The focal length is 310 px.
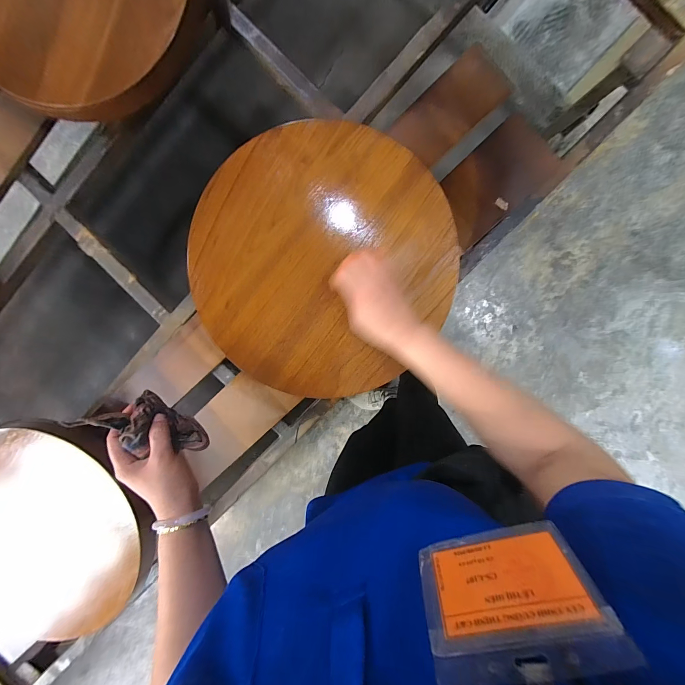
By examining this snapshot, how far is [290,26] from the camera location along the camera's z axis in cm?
78.7

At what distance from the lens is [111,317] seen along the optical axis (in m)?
0.948

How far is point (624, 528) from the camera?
0.712 feet

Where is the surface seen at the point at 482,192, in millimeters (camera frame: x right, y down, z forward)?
(240, -256, 521)

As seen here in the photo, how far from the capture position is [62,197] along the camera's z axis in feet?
1.941

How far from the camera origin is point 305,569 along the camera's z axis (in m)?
0.263

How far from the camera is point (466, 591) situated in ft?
0.654

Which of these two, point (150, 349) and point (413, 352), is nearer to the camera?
point (413, 352)

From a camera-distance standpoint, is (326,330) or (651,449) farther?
(651,449)

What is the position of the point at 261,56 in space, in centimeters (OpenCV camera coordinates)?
(-14.4, -50.6, 54.1)

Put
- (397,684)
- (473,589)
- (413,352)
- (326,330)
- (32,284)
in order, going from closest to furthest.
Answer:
(397,684) → (473,589) → (413,352) → (326,330) → (32,284)

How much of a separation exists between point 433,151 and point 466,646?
61.7 centimetres

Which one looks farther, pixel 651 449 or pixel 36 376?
pixel 651 449

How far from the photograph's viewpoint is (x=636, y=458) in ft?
4.047

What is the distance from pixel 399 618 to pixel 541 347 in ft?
4.312

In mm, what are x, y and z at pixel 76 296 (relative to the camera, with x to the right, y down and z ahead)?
(-827, -143, 950)

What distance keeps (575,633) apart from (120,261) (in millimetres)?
769

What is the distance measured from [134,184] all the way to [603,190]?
1.598m

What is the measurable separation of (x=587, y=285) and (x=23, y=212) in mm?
1804

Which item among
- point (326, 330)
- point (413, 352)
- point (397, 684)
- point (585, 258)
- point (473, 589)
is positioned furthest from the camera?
point (585, 258)

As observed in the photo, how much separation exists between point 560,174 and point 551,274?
85.7 centimetres

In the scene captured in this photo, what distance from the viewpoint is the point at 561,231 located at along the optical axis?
1189 mm

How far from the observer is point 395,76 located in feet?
1.721
